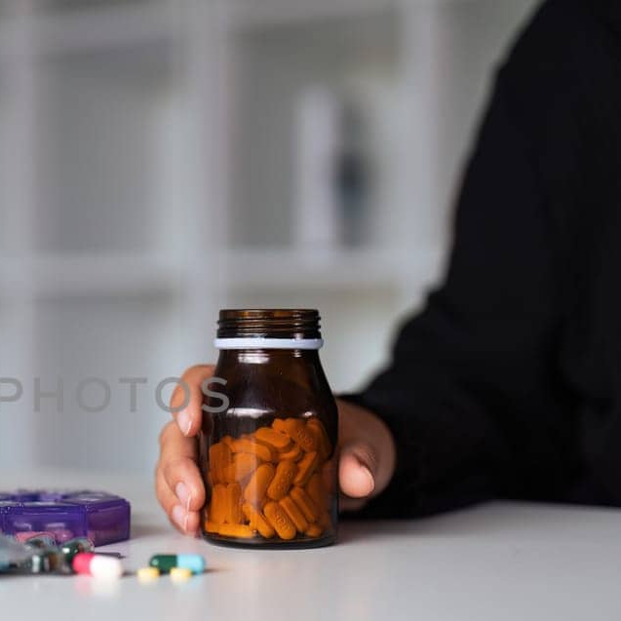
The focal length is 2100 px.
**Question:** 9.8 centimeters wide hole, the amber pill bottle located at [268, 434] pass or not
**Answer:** Yes.

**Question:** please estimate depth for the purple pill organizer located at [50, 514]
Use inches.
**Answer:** Roughly 36.4 inches.

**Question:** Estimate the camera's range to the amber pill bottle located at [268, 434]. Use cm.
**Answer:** Roughly 91.2 centimeters.

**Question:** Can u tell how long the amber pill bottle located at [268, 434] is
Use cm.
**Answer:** Roughly 10.4 centimeters.

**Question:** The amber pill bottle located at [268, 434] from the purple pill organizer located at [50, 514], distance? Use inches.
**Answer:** Roughly 4.0 inches.

